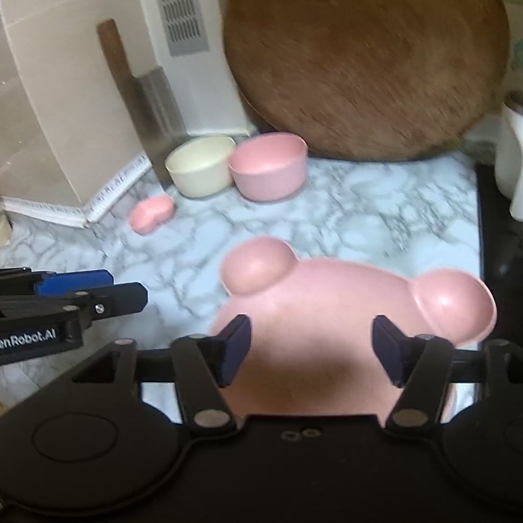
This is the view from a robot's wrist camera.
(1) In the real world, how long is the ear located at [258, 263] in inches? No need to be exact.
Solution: Around 3 inches.
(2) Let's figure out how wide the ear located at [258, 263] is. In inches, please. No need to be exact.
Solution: Around 2 inches.
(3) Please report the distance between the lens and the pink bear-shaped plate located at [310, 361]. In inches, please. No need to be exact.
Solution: Around 11 inches.
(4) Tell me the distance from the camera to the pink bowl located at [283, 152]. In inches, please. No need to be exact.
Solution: Around 20 inches.
